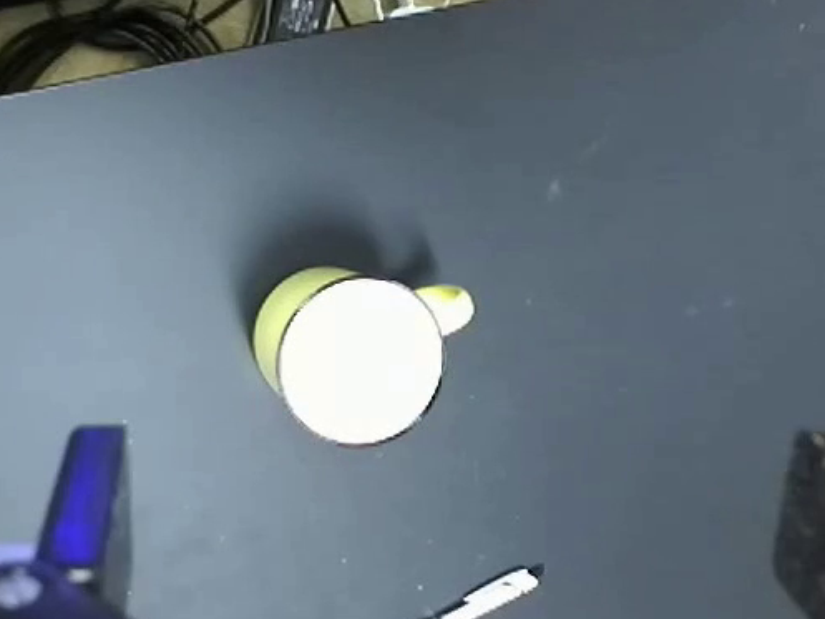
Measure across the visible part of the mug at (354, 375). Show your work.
True span ≈ 9.4 cm
Endpoints: (343, 444), (370, 275)
Apparent span = √((370 - 343)² + (444 - 275)²) = 171 px
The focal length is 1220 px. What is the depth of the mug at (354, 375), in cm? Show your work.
Depth = focal length · true span / apparent span = 1220 · 9.4 / 171 = 67.1 cm
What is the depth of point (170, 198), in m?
0.72
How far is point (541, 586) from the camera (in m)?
0.81
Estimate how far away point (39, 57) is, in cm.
137.1
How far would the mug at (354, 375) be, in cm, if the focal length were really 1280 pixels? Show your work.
Depth = focal length · true span / apparent span = 1280 · 9.4 / 171 = 70.4 cm
